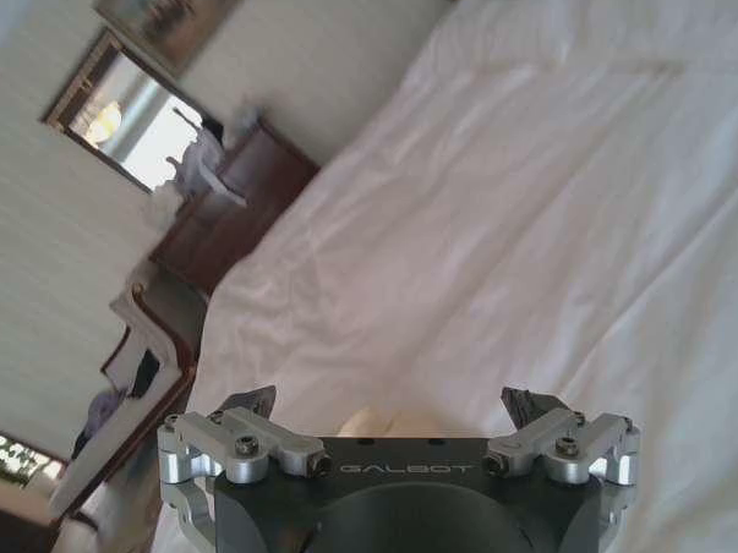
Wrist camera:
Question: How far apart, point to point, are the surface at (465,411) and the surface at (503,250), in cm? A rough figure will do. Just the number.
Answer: 19

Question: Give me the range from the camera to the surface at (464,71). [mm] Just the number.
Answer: 1104

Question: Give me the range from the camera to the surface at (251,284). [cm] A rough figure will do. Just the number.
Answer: 143

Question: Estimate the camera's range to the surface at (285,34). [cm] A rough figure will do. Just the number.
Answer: 323

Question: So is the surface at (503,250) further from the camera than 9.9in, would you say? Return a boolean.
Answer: true

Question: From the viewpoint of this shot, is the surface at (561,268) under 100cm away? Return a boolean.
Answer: true

